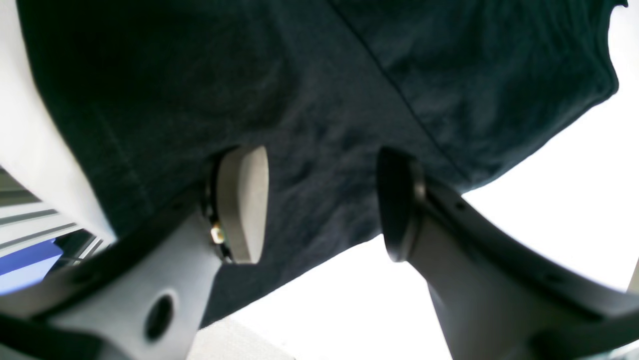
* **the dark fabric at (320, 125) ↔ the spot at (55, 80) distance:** 116 mm.
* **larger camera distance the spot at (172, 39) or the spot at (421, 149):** The spot at (421, 149).
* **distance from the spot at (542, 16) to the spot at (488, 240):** 242 mm.
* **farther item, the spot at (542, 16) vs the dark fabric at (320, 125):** The spot at (542, 16).
